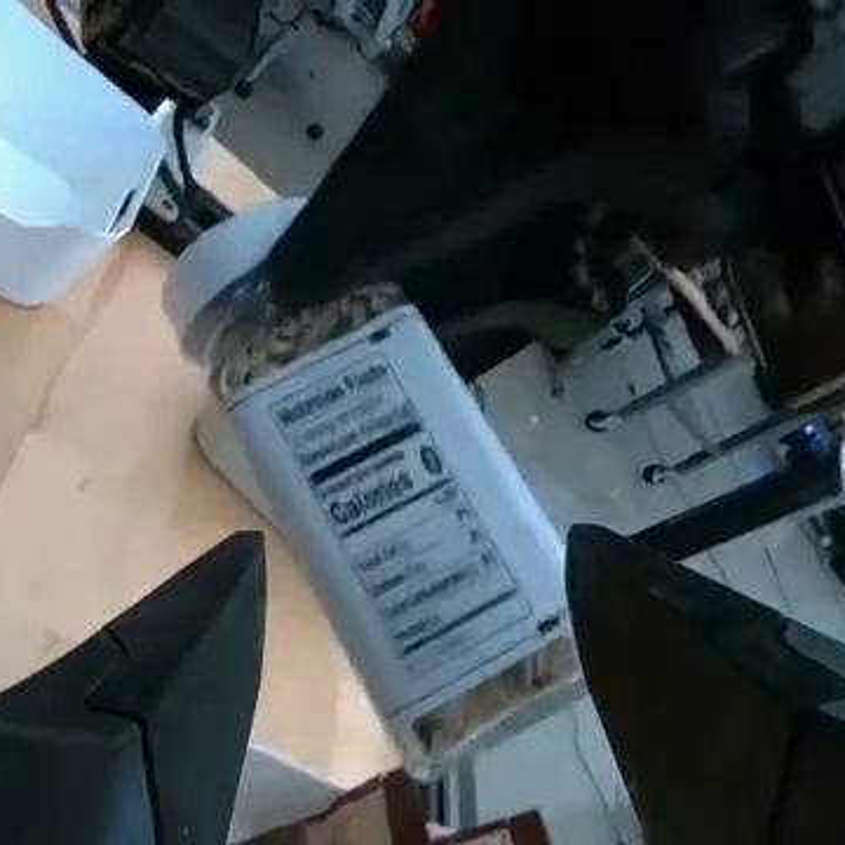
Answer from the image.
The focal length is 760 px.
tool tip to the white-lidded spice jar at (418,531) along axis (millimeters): 21
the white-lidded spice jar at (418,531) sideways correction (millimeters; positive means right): +5
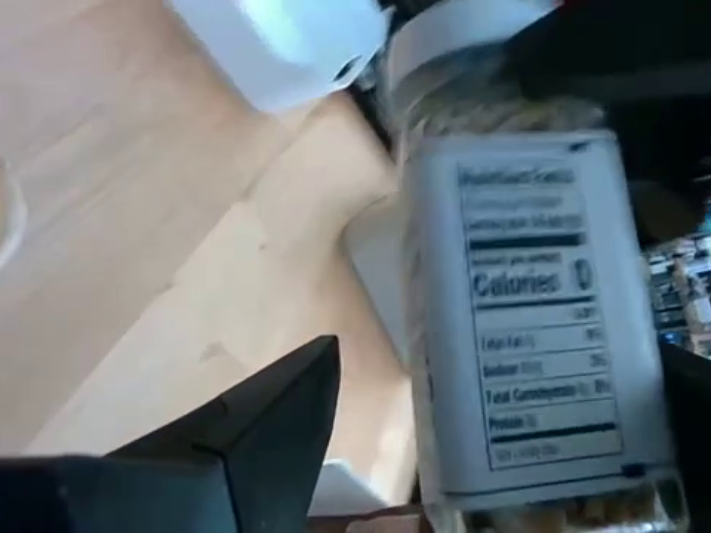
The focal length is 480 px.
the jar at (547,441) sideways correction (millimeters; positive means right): +10
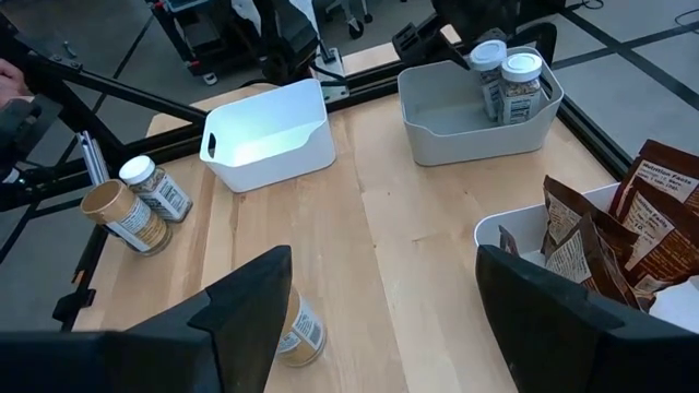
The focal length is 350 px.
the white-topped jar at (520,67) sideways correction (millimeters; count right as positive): +192
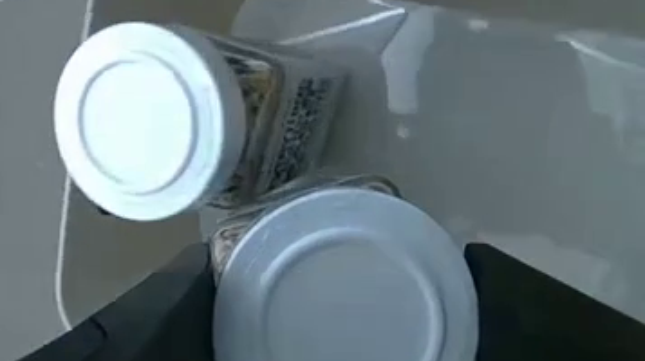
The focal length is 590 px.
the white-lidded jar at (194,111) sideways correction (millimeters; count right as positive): -31
